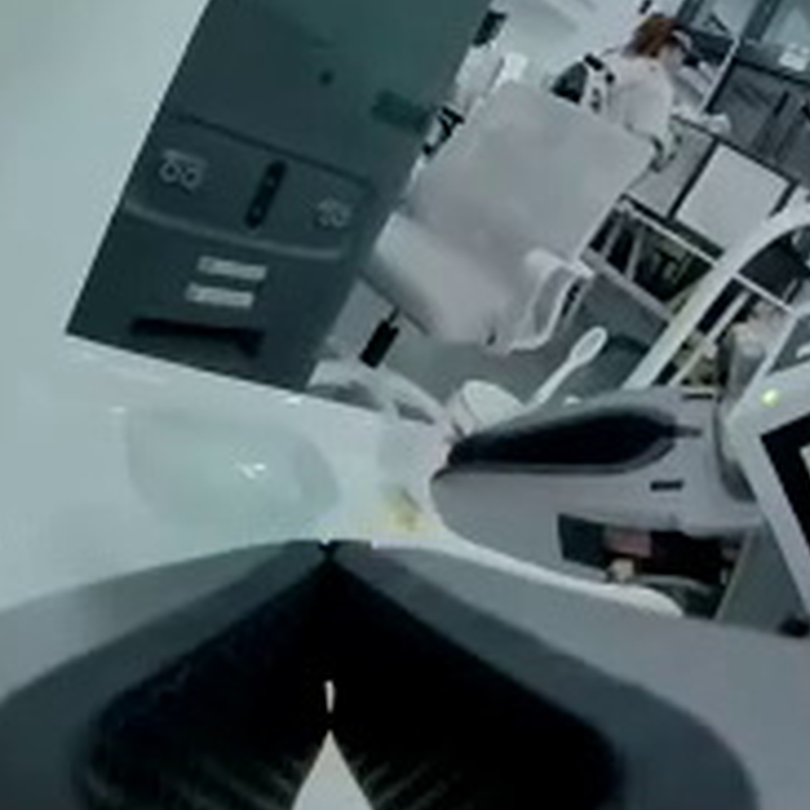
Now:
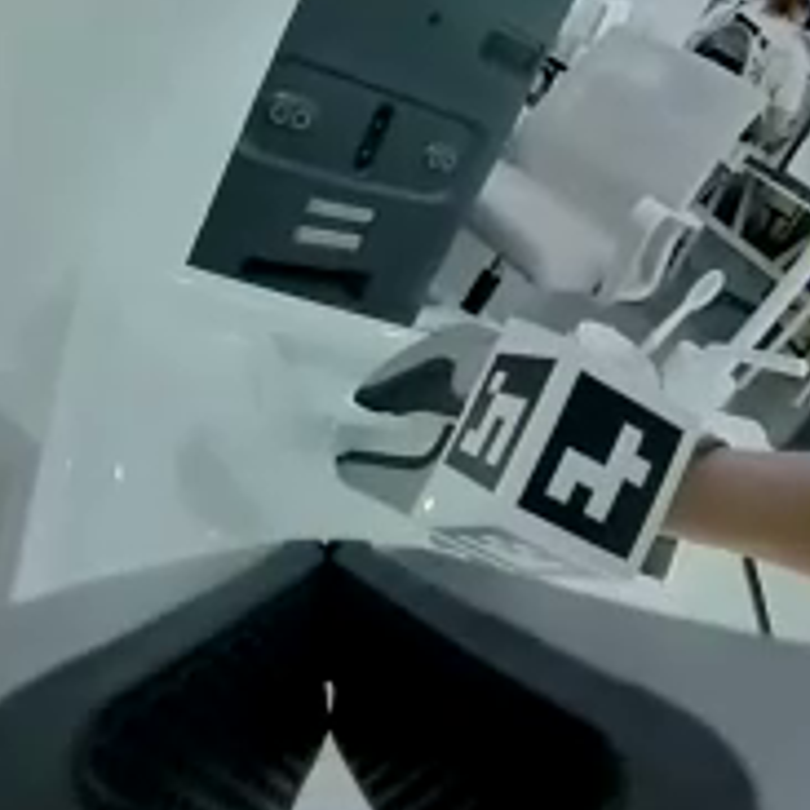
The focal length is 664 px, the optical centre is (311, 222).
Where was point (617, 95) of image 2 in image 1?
[513, 146]
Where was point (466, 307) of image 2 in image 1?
[365, 359]
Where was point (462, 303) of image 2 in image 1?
[361, 355]
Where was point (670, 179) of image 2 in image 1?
[563, 228]
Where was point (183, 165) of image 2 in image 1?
[63, 224]
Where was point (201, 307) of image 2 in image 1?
[79, 372]
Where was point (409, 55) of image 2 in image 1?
[300, 113]
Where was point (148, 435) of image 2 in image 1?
[20, 515]
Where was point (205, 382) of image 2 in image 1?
[82, 457]
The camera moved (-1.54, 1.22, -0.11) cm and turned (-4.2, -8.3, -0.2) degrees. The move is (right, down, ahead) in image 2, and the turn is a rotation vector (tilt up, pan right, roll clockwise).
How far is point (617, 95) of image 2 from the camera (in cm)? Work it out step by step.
In image 1: (513, 146)
Lens distortion: too large to triangulate
Depth by eye ≈ 143.8 cm
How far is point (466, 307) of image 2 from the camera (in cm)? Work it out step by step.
In image 1: (365, 359)
Lens distortion: small
Without the rotation = (365, 359) rotated by (4.2, 8.3, 0.2) degrees = (462, 312)
Parallax in y = 312 − 307 = 5 px, too small to triangulate
Depth by eye ≈ 150.0 cm
